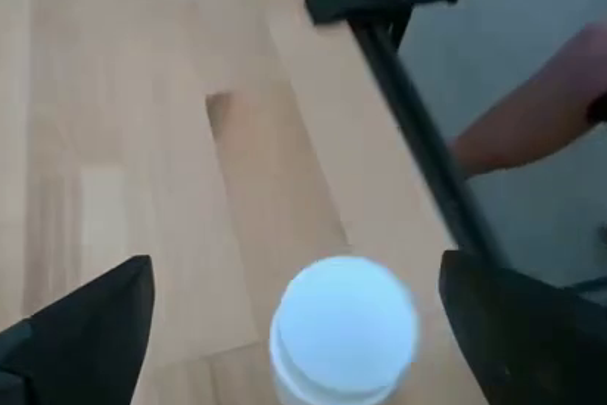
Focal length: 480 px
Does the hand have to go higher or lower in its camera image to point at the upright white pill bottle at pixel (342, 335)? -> down
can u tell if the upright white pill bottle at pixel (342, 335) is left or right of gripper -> right
